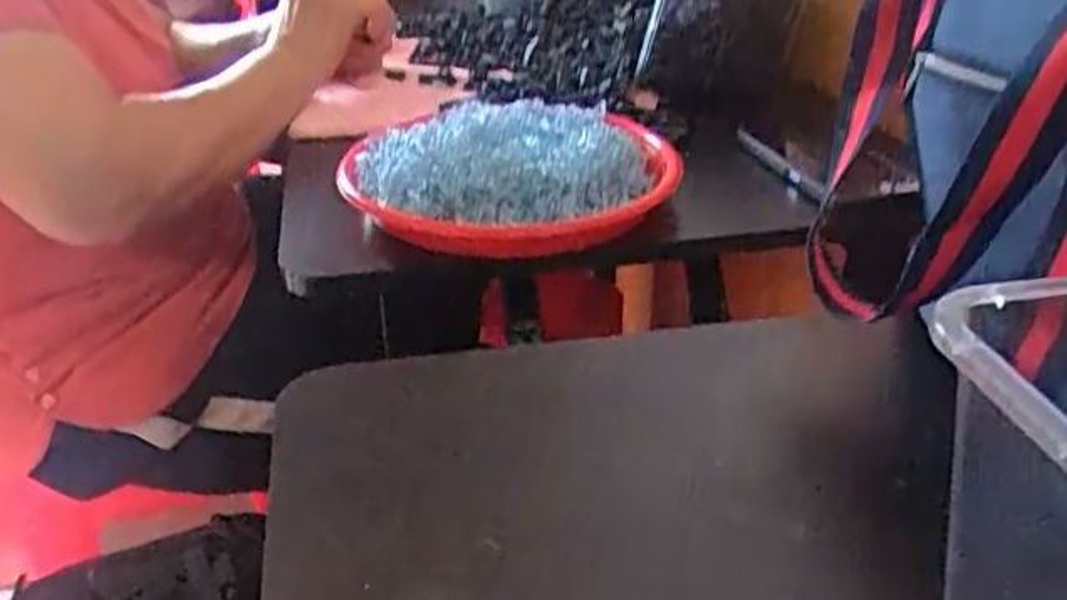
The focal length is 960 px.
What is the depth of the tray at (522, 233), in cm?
69.0
